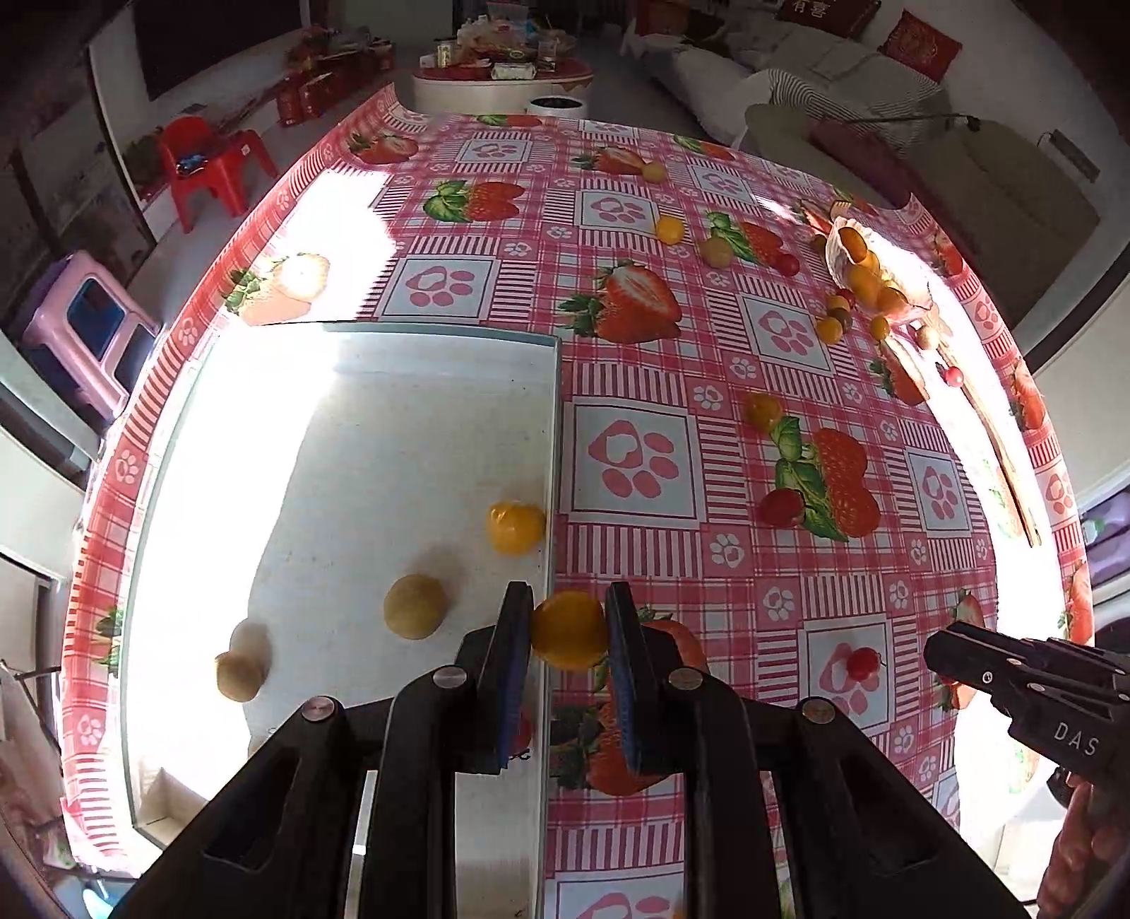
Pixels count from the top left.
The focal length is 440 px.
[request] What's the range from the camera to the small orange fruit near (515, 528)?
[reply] Roughly 0.18 m
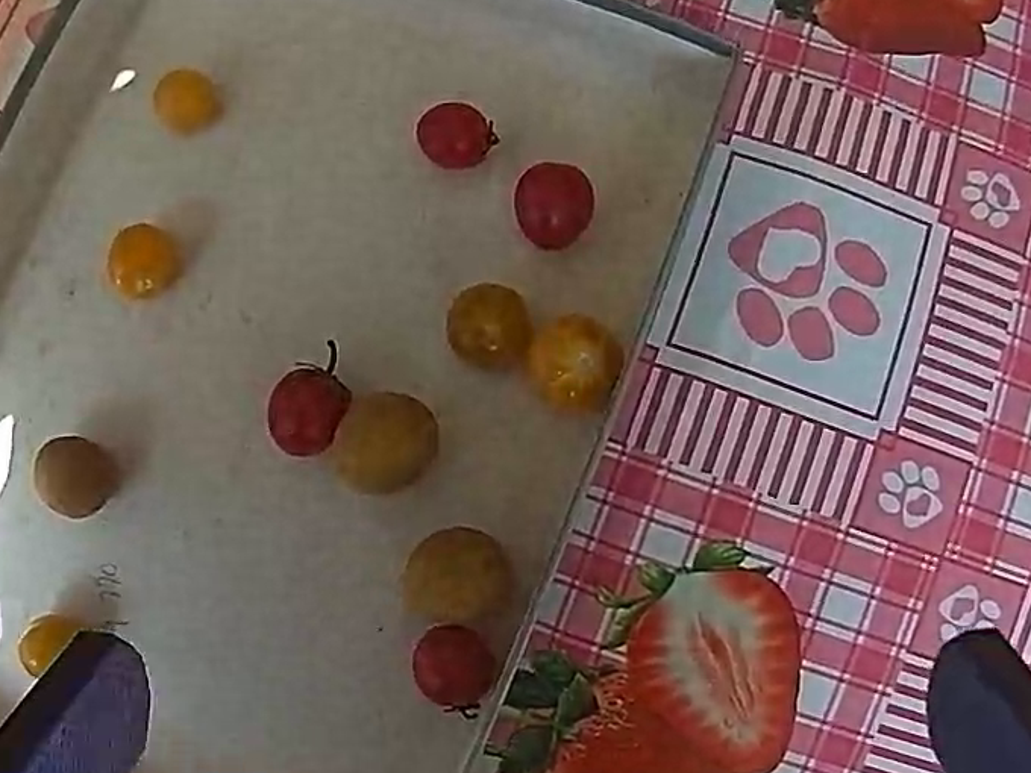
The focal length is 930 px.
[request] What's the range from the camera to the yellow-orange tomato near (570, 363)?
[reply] Roughly 0.24 m
